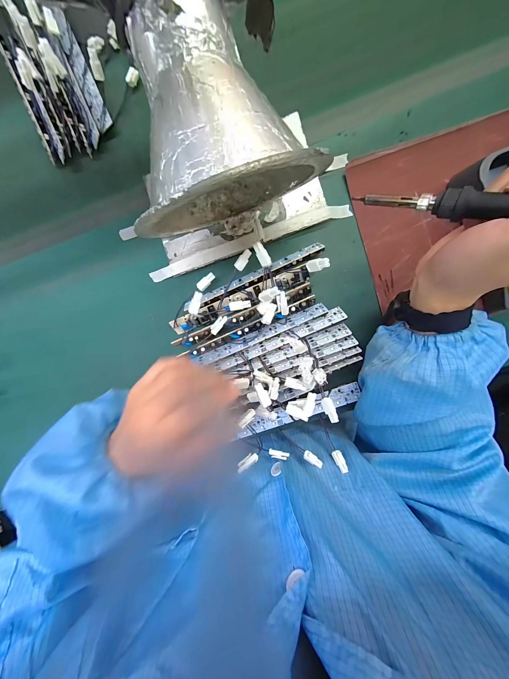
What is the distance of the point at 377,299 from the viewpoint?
11.92 inches

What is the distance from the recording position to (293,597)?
0.177m

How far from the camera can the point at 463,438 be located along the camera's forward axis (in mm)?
257

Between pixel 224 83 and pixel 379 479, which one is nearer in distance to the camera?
pixel 224 83

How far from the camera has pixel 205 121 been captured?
147 millimetres

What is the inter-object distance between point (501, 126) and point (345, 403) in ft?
1.284

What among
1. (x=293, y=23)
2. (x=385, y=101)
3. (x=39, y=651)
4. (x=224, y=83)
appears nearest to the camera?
(x=224, y=83)

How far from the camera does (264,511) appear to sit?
0.260 m

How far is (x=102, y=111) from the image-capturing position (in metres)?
0.321

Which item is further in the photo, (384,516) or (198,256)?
(198,256)

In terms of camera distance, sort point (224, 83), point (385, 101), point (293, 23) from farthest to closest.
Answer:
point (293, 23) > point (385, 101) > point (224, 83)

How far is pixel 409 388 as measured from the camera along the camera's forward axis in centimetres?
22.4

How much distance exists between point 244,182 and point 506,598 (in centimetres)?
44.4

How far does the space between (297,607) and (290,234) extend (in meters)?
0.361

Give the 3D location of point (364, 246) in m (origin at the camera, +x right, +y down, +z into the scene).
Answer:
(0.143, -0.120, 0.302)

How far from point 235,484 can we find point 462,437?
269mm

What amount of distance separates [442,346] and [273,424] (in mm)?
205

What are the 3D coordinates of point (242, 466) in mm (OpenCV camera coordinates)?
(-13, 137, 253)

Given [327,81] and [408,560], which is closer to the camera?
[408,560]

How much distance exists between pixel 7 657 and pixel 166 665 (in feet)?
0.540

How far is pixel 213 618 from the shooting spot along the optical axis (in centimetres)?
18.9

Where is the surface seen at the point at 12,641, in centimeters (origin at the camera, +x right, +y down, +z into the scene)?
(-22.2, 27.6, 21.4)

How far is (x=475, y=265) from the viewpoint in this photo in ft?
0.537
